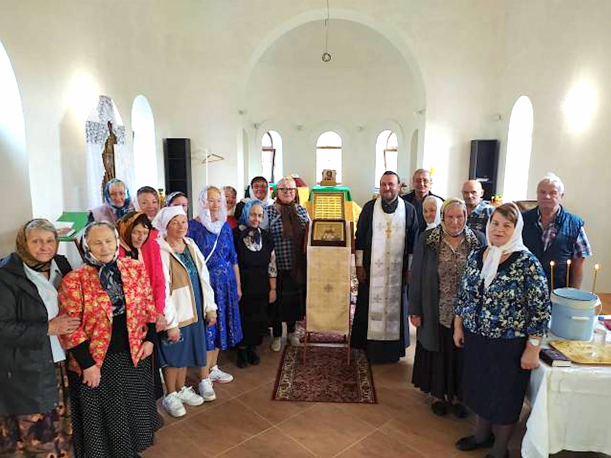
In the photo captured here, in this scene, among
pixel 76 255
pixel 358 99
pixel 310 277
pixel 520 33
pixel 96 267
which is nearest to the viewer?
pixel 96 267

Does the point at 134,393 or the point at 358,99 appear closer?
the point at 134,393

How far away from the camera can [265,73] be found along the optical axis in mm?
13354

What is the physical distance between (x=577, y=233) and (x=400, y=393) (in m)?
1.83

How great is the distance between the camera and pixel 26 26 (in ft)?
13.7

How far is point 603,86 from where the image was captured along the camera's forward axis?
5146 mm

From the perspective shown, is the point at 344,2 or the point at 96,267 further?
the point at 344,2

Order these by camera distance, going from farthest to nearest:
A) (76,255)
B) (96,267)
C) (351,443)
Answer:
(76,255) → (351,443) → (96,267)

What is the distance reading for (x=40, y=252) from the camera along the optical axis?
6.91 ft

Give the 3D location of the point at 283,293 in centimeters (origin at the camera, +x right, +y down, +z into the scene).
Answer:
(-21, 62, 422)

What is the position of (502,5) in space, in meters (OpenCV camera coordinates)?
(3.63, -4.13, 8.14)

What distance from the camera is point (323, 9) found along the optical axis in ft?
27.3

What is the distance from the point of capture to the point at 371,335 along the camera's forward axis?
3985 millimetres

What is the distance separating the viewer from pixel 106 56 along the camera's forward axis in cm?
623

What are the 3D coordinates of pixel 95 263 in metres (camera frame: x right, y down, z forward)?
(-1.05, 0.17, 2.20)

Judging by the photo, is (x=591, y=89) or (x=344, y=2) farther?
(x=344, y=2)

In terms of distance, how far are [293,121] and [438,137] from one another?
628 cm

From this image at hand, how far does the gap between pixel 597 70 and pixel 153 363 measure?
19.1 feet

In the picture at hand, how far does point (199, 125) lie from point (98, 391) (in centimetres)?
715

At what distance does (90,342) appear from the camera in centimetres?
224

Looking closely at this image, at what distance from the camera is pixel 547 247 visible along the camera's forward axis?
3402mm

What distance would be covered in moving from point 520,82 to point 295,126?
761 centimetres

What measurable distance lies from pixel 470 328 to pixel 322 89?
40.5ft
